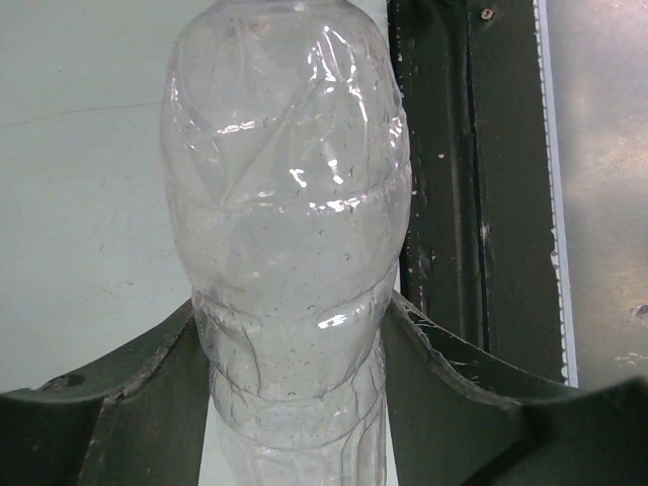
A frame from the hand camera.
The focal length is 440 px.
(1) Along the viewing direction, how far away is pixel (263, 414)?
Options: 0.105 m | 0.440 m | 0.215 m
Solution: 0.105 m
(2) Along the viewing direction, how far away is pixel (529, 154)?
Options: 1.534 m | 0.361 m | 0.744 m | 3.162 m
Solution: 0.361 m
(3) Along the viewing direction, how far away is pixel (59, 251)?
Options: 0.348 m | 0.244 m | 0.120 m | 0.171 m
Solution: 0.348 m
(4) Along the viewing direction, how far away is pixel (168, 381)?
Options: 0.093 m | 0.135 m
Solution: 0.093 m
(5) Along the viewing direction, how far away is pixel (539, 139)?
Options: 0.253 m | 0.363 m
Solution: 0.363 m
